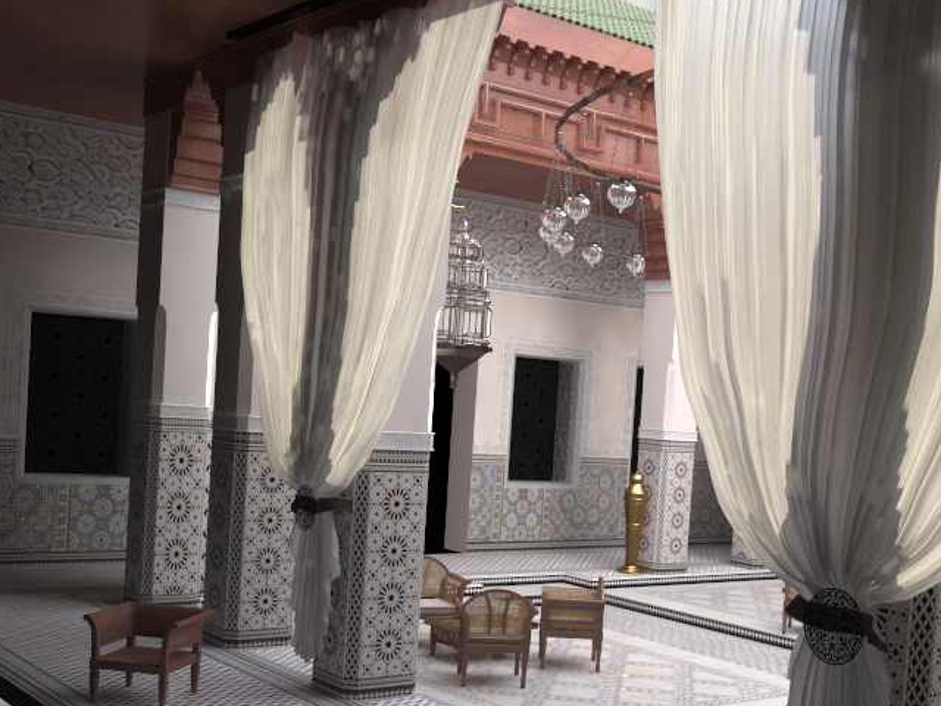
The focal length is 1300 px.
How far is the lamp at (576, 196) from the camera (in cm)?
385.1
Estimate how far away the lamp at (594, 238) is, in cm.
506.1
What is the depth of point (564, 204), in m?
4.722
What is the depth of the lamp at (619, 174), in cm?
357.2
